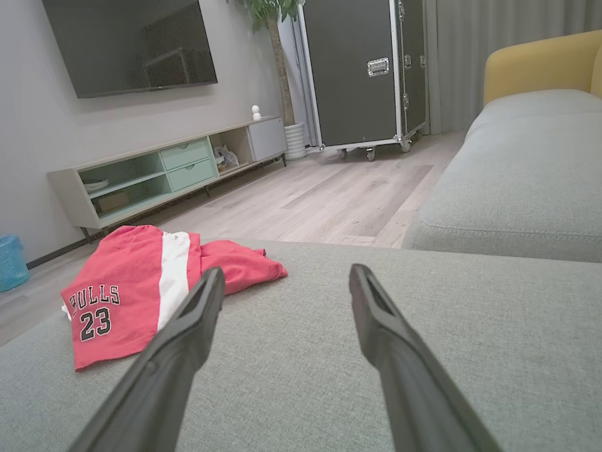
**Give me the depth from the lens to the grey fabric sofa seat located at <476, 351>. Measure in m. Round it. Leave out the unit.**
0.2

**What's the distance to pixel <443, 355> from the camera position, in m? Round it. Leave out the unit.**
0.2

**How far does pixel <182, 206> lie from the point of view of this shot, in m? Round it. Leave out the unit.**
2.4

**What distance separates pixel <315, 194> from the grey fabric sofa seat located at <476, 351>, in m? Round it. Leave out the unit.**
1.9

